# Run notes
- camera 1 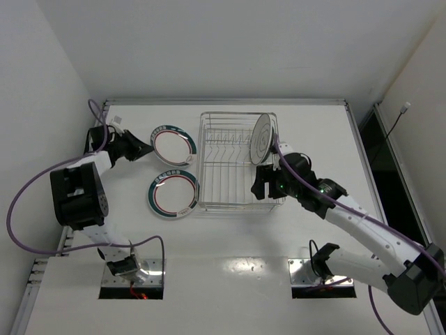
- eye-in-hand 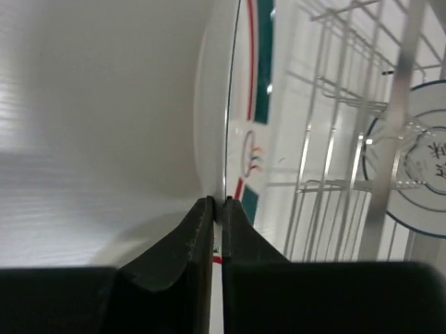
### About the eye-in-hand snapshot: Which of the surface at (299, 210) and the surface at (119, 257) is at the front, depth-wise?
surface at (119, 257)

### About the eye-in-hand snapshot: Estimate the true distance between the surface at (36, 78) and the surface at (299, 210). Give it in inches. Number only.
11.7

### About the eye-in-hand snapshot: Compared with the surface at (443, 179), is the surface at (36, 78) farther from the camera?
no

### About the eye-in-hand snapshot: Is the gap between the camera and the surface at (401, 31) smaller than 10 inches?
no

